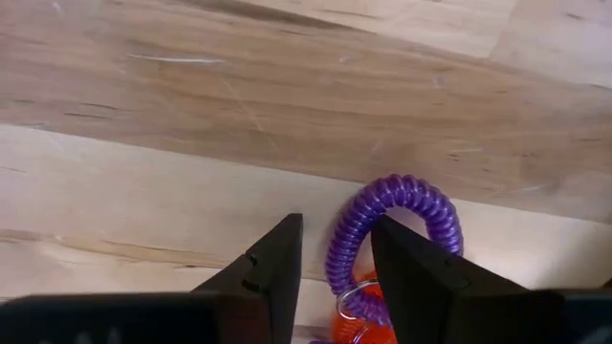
<question>If the goal is alignment with the purple coiled keychain located at <402, 215>, is the correct sideways move for the gripper right or left?</question>
<answer>right</answer>
<question>Image-space vertical direction needed to move the orange keychain located at <344, 327> onto the purple coiled keychain located at <402, 215>: up or down?</question>
<answer>up</answer>
